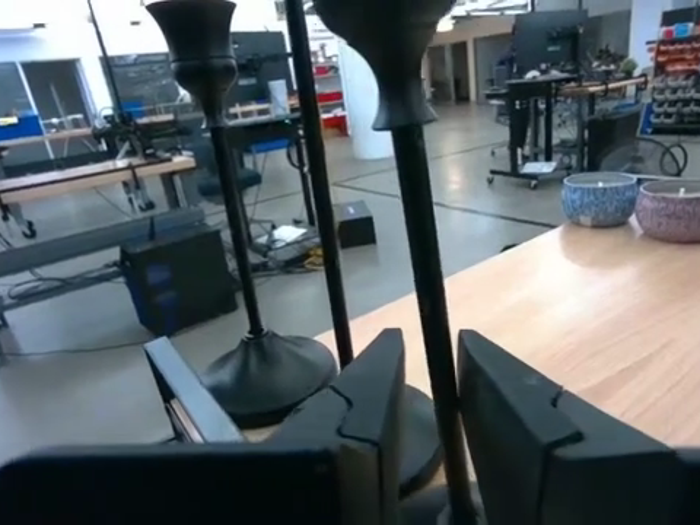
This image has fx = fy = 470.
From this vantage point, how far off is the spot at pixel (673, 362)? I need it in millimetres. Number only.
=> 203
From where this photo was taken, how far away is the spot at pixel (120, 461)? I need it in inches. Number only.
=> 1.5
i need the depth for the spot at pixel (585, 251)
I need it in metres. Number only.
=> 0.336
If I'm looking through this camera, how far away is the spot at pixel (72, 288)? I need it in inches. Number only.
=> 132.6
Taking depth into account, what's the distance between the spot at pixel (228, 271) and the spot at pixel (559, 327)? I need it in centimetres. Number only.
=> 309.2
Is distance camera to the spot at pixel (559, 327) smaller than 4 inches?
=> no
